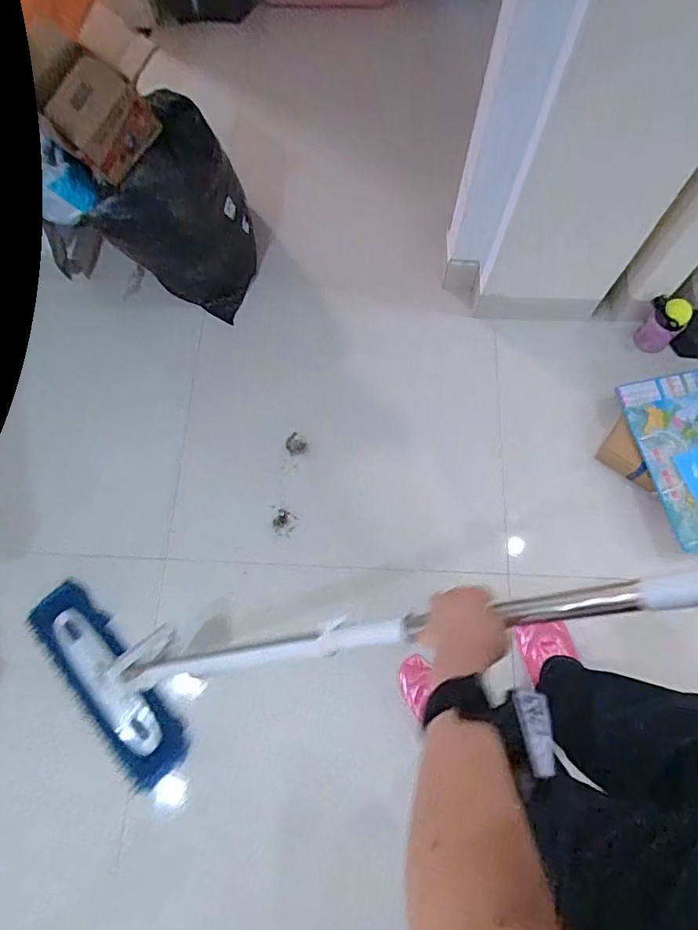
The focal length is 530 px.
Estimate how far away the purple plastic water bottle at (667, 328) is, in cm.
130.3
